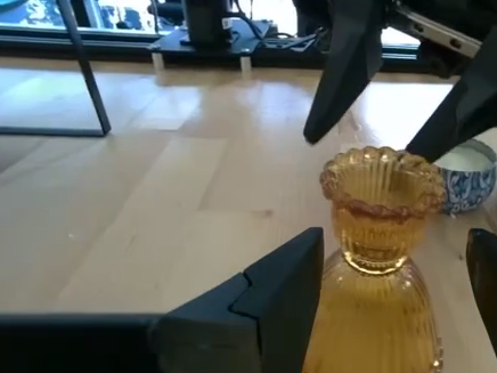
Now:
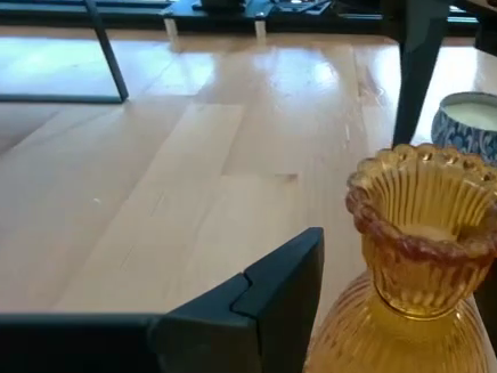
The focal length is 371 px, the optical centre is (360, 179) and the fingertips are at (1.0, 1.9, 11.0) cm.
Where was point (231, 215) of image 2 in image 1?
[206, 251]
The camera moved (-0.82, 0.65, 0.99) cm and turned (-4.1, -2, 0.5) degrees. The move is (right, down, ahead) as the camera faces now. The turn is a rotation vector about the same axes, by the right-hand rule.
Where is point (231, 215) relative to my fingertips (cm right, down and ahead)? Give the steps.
Same point in image 1: (206, 251)
Lens distortion: small
With the camera's turn undone = (206, 251) rotated by (4.1, 2, -0.5) degrees = (223, 224)
Disparity in y = 224 - 215 = 9 px, too small to triangulate
Depth by eye ≈ 20.0 cm
Right of the camera = (x - centre x) · depth / focal length = (231 - 360) · 20.0 / 371 = -7.0 cm
Down from the camera = (y - centre y) · depth / focal length = (215 - 179) · 20.0 / 371 = 1.9 cm
Offset = (right, down, depth) - fingertips = (-7.0, 1.9, 20.0) - (1.0, 1.9, 11.0) = (-8.0, 0.0, 9.0) cm
Between the fingers? no
